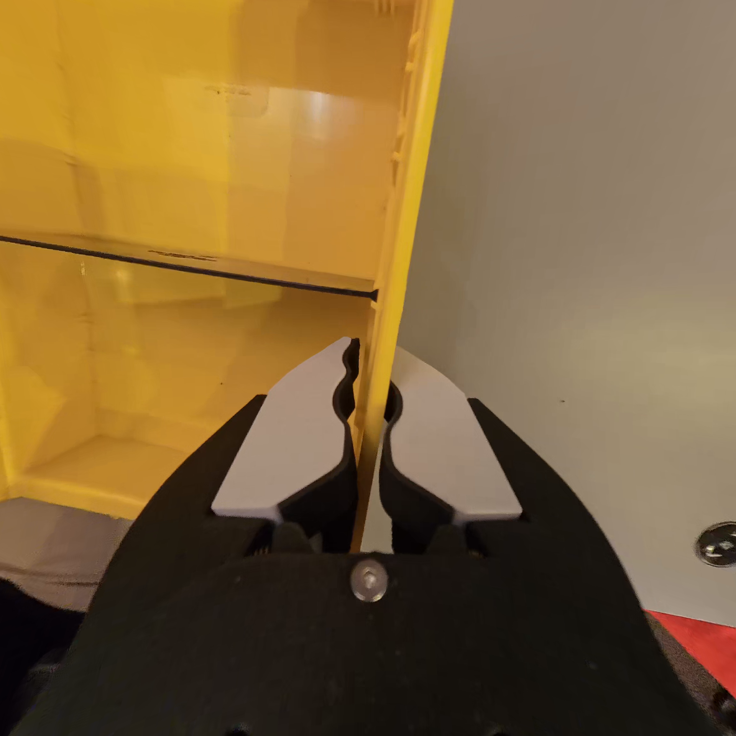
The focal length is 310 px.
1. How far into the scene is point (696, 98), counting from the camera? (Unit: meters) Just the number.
0.145
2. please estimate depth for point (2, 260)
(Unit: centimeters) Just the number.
16.0
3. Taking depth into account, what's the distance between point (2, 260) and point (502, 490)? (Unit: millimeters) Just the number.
251
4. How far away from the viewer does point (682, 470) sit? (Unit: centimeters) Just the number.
19.0
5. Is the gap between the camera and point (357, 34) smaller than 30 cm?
yes
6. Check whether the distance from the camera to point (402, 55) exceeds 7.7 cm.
yes
